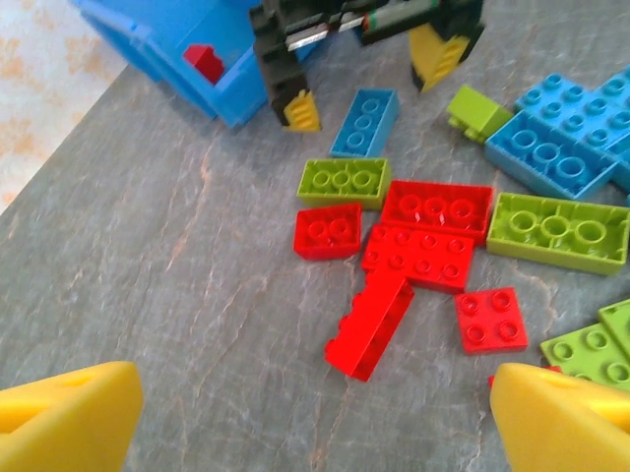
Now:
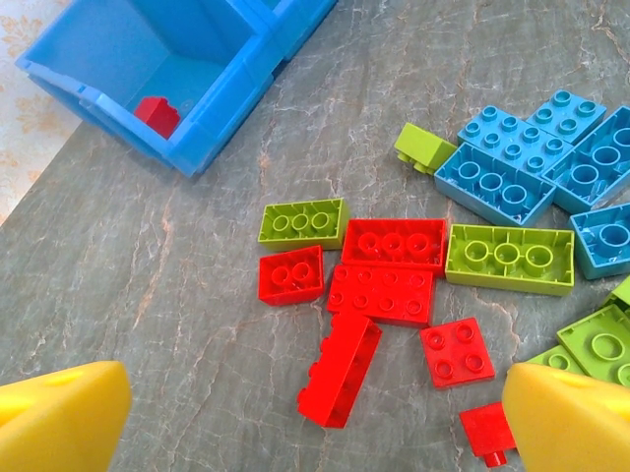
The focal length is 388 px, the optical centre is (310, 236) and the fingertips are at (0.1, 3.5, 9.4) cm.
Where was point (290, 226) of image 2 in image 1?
[330, 183]
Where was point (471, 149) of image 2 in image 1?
[528, 118]
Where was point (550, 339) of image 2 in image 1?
[589, 317]
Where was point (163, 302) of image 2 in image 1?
[197, 248]
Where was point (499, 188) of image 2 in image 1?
[555, 159]
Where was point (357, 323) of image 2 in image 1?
[392, 281]
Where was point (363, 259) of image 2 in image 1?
[403, 220]
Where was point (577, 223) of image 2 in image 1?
out of view
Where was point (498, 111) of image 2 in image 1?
[563, 80]
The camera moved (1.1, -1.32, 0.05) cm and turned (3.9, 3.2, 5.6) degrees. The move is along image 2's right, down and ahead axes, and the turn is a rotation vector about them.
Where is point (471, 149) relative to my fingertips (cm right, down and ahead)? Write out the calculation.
Same point in image 1: (528, 118)
Lens distortion: small, but the parallax is too slight for a reliable depth
Depth ≈ 25.4 cm
Right of the camera = (x - centre x) × depth / focal length = (471 - 310) × 25.4 / 388 = 10.5 cm
Down from the camera = (y - centre y) × depth / focal length = (149 - 236) × 25.4 / 388 = -5.7 cm
Offset = (right, down, depth) - fingertips = (10.5, -5.7, 25.4) - (0.1, 3.5, 9.4) = (10.4, -9.2, 16.0) cm
Between the fingers? no
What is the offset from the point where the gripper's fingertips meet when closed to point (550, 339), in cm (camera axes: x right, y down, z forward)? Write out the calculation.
Same point in image 1: (589, 317)
Lens distortion: small
Without the rotation = (589, 317) rotated by (-3.9, -3.2, -5.6) degrees = (569, 315)
Shift in y = 315 - 339 = -24 px
Pixels from centre = 315 - 236 = 79 px
Depth = (focal length × move down - pixels from centre × move ahead) / shift = (388 × (-1.32) - 79 × 0.05) / (-24) = (-512.16 - 3.95) / (-24) = -516.11 / (-24) = 21.5 cm
Right of the camera ≈ 13.5 cm
Down from the camera ≈ 5.8 cm
Offset = (right, down, depth) - fingertips = (13.5, 5.8, 21.5) - (0.1, 3.5, 9.4) = (13.4, 2.3, 12.1) cm
Between the fingers? no
